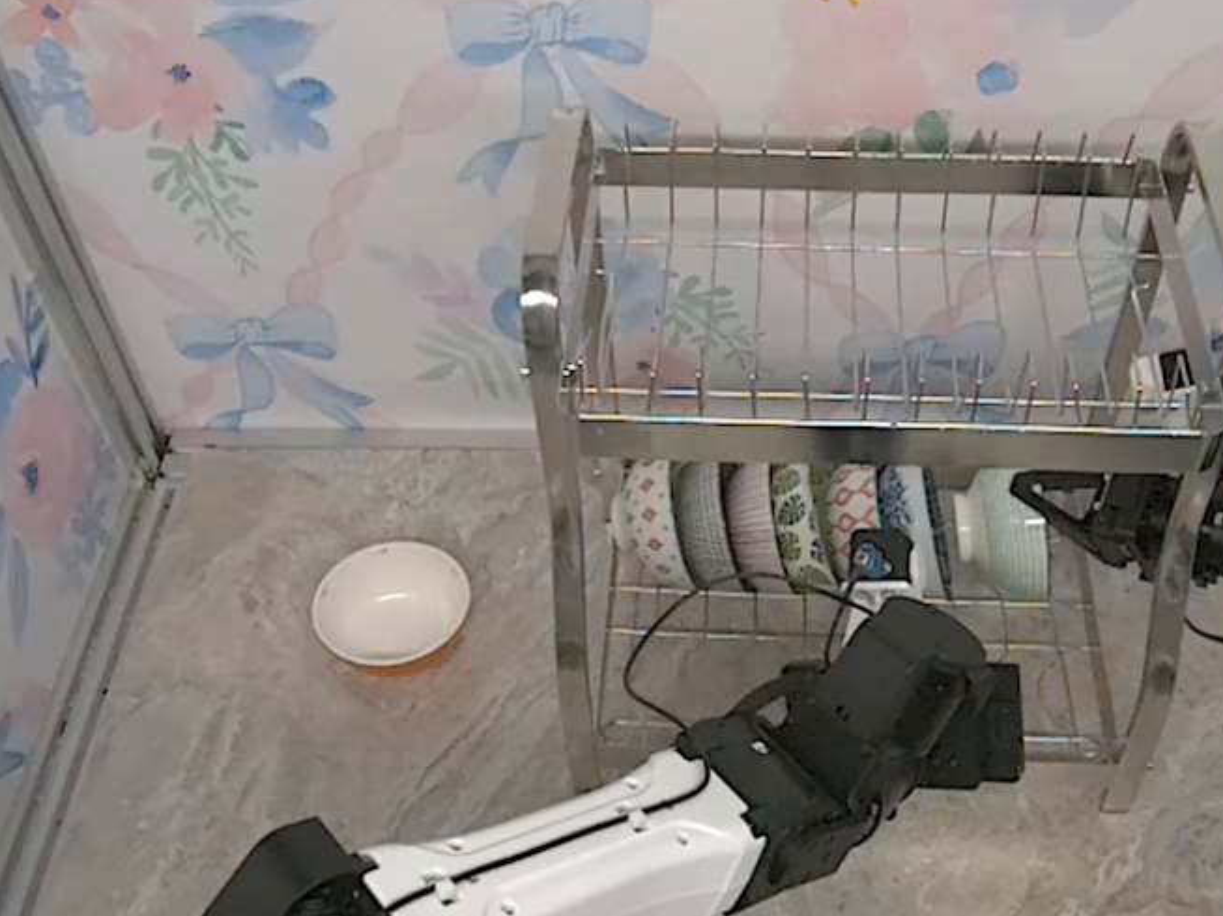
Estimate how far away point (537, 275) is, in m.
0.749
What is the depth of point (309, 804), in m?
1.008
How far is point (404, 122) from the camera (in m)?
1.038
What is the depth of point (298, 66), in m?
1.000
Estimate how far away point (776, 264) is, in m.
1.147
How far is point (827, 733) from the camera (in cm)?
66.8
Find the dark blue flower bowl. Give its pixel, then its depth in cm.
(705, 526), 102.2 cm
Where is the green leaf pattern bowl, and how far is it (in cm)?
(795, 507), 101.9 cm
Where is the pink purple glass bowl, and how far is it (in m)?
(756, 556), 1.025 m
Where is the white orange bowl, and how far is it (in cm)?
(401, 610), 108.4 cm
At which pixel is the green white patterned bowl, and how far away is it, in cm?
(651, 552), 102.5 cm
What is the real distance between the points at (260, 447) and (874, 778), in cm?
76.7
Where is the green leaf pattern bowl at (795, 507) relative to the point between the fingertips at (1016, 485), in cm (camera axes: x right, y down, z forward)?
-14.7, 1.2, 6.8
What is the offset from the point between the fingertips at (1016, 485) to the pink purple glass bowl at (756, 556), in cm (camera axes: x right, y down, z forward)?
-17.6, 4.7, 7.4
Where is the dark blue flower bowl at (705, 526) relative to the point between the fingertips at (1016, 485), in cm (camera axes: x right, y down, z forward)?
-21.3, 2.5, 7.1
